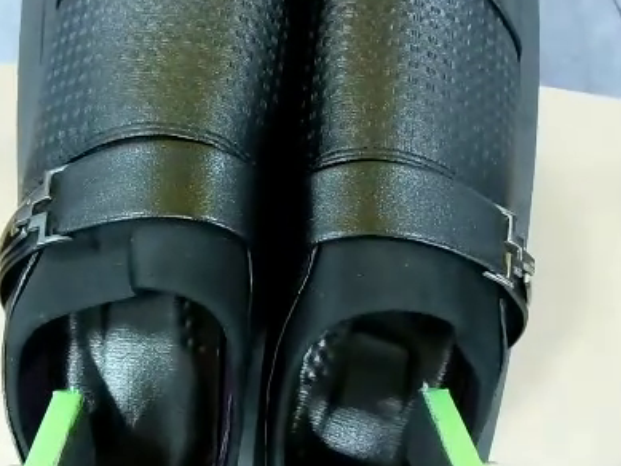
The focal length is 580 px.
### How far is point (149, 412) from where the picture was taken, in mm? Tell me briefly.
Measured from the camera, point (149, 412) is 124 millimetres away.

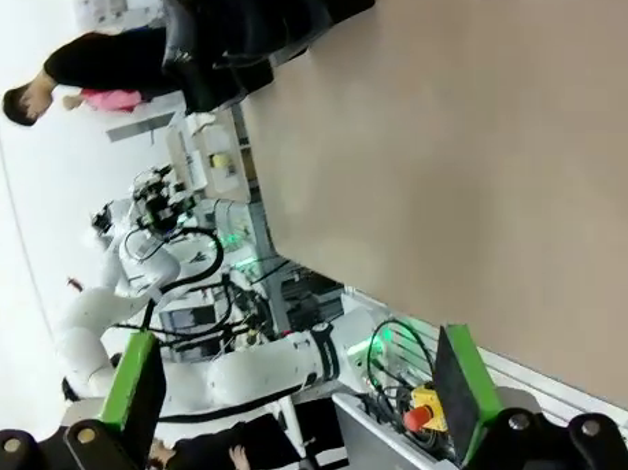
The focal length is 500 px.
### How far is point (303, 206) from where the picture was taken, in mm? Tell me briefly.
Measured from the camera, point (303, 206) is 951 millimetres away.

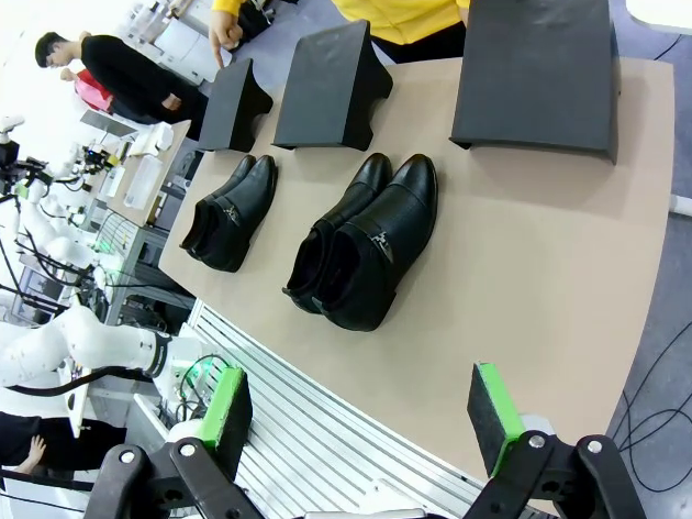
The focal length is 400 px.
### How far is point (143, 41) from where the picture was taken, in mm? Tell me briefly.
Measured from the camera, point (143, 41) is 3723 millimetres away.

